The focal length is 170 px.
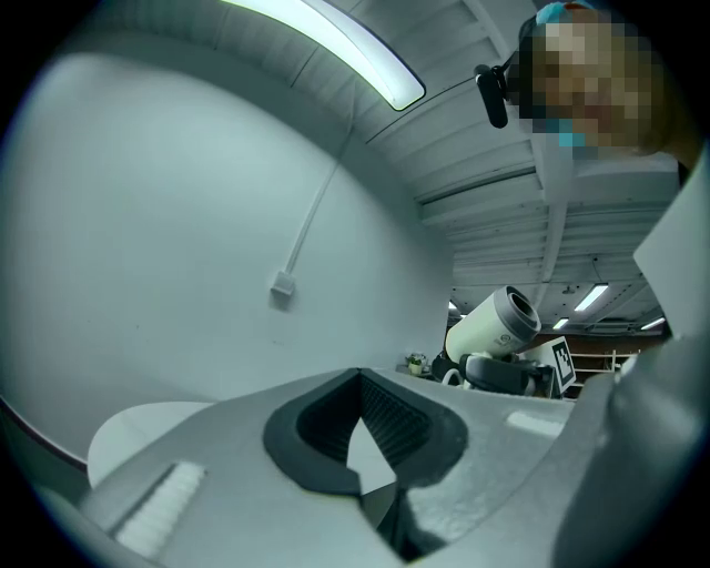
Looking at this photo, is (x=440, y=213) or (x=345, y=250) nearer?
(x=345, y=250)

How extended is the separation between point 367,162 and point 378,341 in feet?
4.06

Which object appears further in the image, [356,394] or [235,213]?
[235,213]

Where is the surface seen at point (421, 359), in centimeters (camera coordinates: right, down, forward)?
(50.3, 59.4, 119.0)

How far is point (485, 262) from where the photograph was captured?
2.02 metres

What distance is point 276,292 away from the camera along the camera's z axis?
65.9 cm

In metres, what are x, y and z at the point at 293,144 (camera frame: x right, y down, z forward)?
(-0.328, -0.728, 0.696)

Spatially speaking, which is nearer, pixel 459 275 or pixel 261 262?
pixel 261 262

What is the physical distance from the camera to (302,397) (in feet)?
0.22

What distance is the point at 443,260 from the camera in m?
1.76

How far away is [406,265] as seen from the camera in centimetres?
126.4

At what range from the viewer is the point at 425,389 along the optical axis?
75 millimetres

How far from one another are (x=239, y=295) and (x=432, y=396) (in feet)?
2.28

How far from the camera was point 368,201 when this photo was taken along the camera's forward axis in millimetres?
1023

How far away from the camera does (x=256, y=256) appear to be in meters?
0.61

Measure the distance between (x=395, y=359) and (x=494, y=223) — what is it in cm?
166.2

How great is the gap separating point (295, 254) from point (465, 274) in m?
2.71

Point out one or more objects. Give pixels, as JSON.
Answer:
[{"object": "dryer", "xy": [494, 326]}]
